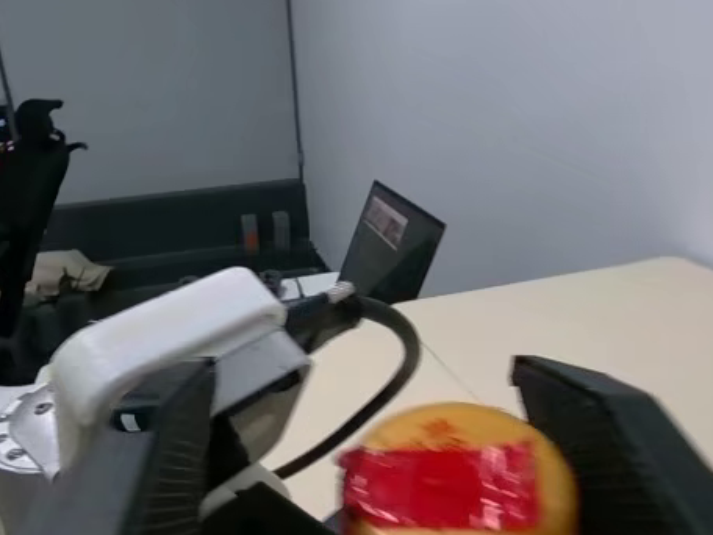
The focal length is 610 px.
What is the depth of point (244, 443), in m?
0.14
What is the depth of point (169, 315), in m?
0.12
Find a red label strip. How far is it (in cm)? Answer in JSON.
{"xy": [451, 488], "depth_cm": 7.9}
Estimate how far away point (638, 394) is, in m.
0.08
